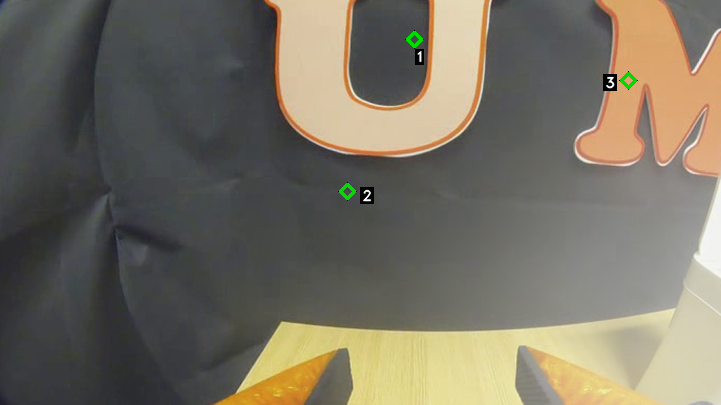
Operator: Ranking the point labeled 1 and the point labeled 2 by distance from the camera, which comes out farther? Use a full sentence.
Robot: Of the point labeled 1 and the point labeled 2, the one sitting further away is the point labeled 2.
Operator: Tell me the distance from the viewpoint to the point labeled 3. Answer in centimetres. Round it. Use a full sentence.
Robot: The depth of the point labeled 3 is 31 cm.
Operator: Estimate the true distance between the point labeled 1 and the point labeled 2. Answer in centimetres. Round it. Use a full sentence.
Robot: Measured point to point, the point labeled 1 and the point labeled 2 are 24 cm apart.
